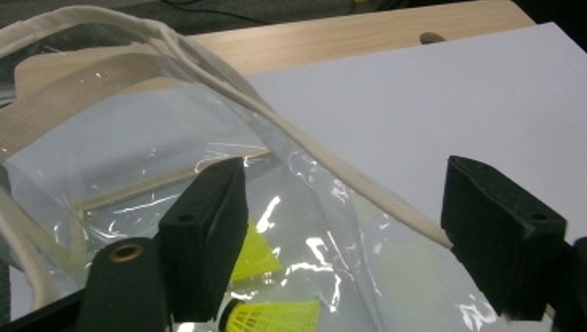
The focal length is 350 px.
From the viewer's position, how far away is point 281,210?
1.086 ft

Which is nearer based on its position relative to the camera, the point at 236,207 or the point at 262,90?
the point at 236,207

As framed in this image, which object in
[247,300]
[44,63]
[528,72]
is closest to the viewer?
[247,300]

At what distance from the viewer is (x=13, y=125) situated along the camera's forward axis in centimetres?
22.0

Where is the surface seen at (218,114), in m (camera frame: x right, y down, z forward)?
(-0.079, -0.055, 0.374)

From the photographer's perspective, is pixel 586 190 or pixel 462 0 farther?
pixel 462 0

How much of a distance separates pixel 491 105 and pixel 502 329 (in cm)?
28.4

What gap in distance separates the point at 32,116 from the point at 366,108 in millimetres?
317

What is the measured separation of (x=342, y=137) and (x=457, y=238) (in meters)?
0.304

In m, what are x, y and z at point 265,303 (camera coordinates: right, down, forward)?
(-0.022, 0.110, 0.281)

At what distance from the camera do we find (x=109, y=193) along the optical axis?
316mm

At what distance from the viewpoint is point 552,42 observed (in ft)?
1.810

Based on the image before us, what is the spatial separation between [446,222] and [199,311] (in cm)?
6.8

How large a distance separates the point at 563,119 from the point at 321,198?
14.96 inches

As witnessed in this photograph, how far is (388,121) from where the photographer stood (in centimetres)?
41.1

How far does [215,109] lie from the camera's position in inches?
14.84

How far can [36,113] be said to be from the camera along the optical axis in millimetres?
231

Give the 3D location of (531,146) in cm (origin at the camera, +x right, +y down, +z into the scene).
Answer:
(30.4, -2.4, 42.6)

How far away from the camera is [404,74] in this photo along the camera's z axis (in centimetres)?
45.5

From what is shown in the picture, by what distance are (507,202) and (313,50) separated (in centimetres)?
44.5

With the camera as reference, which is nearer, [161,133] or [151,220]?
[151,220]

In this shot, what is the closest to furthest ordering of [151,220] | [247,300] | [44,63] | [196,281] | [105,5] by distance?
[196,281] < [247,300] < [151,220] < [44,63] < [105,5]

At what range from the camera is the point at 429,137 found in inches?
16.06
